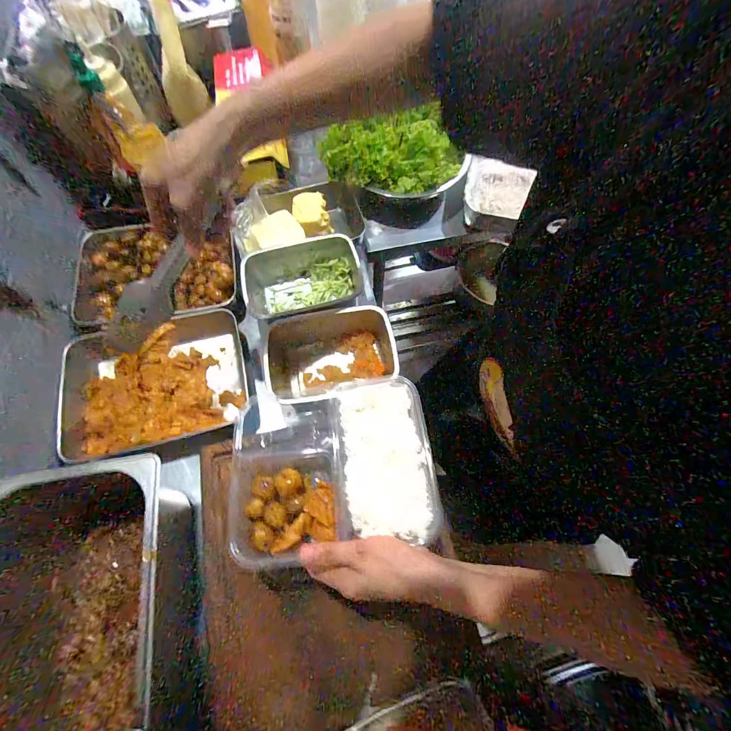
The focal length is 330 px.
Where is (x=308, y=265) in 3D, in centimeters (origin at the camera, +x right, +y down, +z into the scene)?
(-10.1, -17.6, 58.7)

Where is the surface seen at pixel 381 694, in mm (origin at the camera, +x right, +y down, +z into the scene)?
(17, 353, 357)

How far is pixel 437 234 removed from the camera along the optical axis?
65.3 centimetres

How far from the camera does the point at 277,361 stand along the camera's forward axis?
1.748ft

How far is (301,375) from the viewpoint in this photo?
0.54 metres

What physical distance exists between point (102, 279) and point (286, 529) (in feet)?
1.78

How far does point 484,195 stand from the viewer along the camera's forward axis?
0.64m

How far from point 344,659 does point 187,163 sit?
2.715 feet

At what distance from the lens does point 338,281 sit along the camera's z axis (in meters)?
0.59

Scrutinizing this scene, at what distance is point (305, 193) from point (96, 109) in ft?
1.17

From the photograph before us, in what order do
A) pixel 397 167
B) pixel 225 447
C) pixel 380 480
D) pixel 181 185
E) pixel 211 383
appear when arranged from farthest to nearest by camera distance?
pixel 181 185 > pixel 397 167 > pixel 211 383 > pixel 225 447 > pixel 380 480

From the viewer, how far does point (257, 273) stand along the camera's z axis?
22.87 inches

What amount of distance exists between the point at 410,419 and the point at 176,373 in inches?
15.06

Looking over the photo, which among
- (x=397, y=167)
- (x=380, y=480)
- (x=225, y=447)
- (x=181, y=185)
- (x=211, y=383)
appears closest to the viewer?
(x=380, y=480)

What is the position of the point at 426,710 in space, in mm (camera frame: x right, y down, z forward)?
(66, 372, 359)

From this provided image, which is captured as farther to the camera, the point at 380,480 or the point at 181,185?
the point at 181,185

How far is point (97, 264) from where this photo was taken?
1.897 feet

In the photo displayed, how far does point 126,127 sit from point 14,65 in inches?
5.32

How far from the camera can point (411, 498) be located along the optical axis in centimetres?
34.2

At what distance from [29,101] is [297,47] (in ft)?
1.69

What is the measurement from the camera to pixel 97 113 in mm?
550

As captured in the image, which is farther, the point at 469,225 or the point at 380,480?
the point at 469,225
